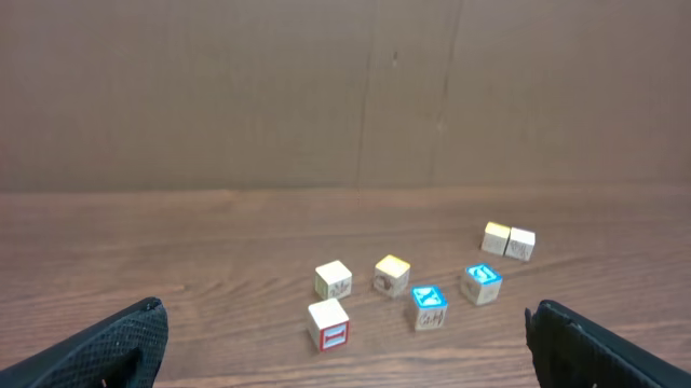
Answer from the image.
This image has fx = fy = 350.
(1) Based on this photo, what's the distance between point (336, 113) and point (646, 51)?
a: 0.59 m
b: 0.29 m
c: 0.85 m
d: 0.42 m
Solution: a: 0.59 m
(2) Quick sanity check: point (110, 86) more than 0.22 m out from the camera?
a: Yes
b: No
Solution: a: Yes
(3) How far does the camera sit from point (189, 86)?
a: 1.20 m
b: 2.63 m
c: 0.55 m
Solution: c: 0.55 m
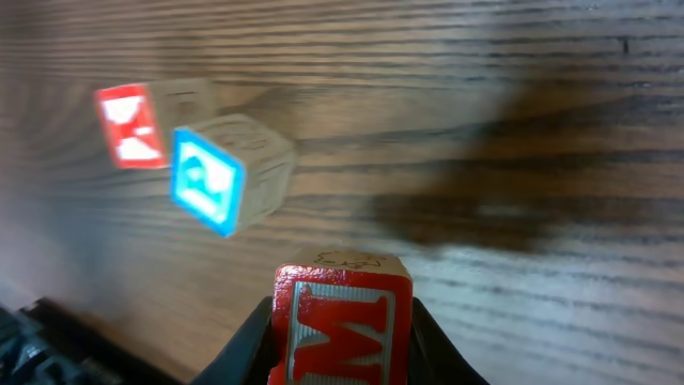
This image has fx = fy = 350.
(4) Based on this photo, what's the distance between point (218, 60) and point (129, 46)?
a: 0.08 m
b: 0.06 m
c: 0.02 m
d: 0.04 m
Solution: b: 0.06 m
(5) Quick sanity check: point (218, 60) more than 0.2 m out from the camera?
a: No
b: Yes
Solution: a: No
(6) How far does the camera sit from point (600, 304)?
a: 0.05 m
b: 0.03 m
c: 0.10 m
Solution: c: 0.10 m
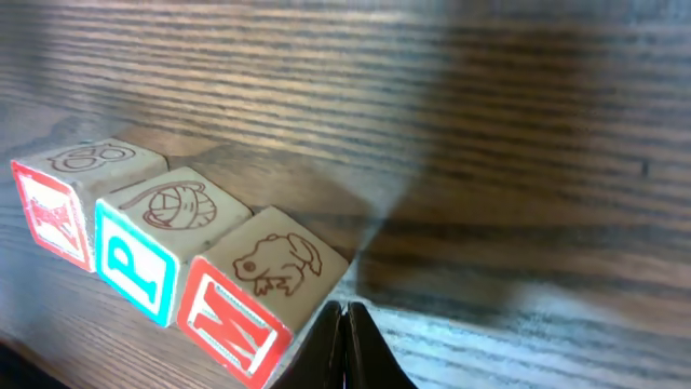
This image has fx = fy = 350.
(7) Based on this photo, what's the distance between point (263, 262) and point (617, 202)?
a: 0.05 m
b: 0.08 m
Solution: b: 0.08 m
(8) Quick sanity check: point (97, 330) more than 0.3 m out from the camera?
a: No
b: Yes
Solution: a: No
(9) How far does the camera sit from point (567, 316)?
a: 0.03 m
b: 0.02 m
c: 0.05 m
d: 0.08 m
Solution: d: 0.08 m
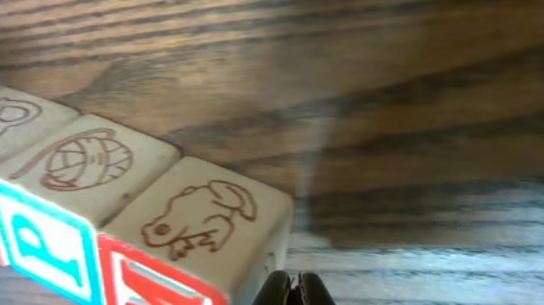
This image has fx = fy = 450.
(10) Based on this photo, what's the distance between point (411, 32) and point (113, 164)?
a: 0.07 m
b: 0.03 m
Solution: a: 0.07 m
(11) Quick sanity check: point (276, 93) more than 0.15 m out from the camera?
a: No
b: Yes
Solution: a: No
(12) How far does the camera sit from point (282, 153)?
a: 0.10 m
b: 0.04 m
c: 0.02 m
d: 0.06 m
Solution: a: 0.10 m
